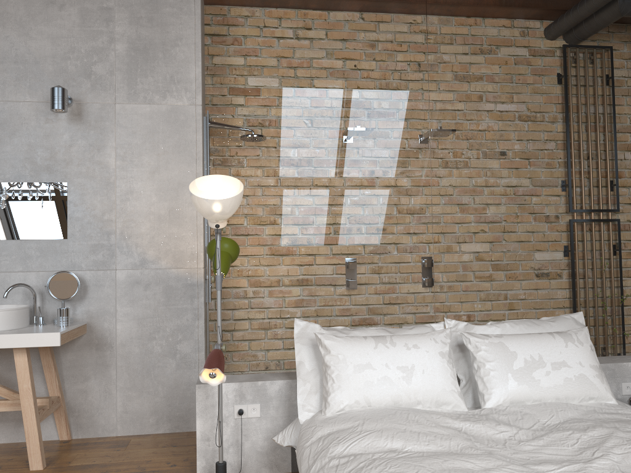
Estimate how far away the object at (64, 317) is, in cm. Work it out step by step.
Endpoints: (63, 307), (63, 327)
Real size ≈ 12.0 cm
Size in pixels = 327 − 307 = 20 px
Focal length ≈ 550 px
Depth = focal length × real size ÷ size in pixels = 550 × 12.0 ÷ 20 = 330.0 cm
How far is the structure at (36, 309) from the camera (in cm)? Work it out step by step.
Endpoints: (6, 290), (46, 324)
Real size ≈ 33.3 cm
Size in pixels = √((46 − 6)² + (324 − 290)²) = 52 px
Depth = focal length × real size ÷ size in pixels = 550 × 33.3 ÷ 52 = 352.2 cm
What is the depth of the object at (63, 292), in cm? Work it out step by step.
Endpoints: (70, 271), (55, 324)
Real size ≈ 35.5 cm
Size in pixels = √((70 − 55)² + (324 − 271)²) = 55 px
Depth = focal length × real size ÷ size in pixels = 550 × 35.5 ÷ 55 = 355.0 cm
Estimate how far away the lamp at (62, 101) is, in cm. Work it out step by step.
Endpoints: (60, 85), (60, 112)
Real size ≈ 17.6 cm
Size in pixels = 112 − 85 = 27 px
Depth = focal length × real size ÷ size in pixels = 550 × 17.6 ÷ 27 = 358.5 cm
